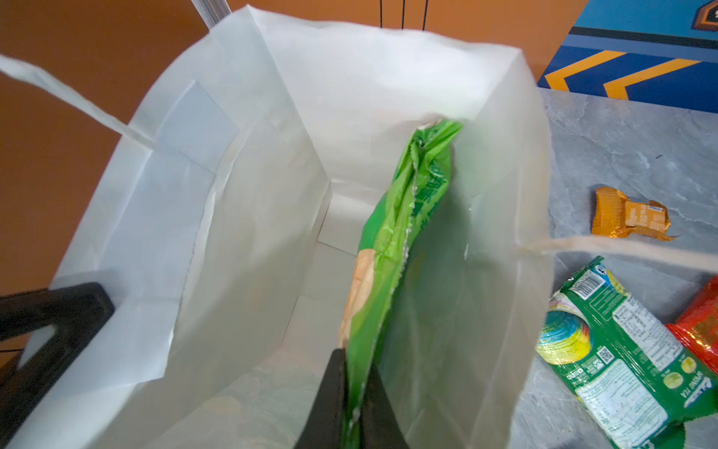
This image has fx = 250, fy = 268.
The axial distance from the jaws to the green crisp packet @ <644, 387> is 9.1 centimeters.
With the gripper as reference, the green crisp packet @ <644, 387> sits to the right.
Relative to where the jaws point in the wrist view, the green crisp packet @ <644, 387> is 17.0 centimeters down.
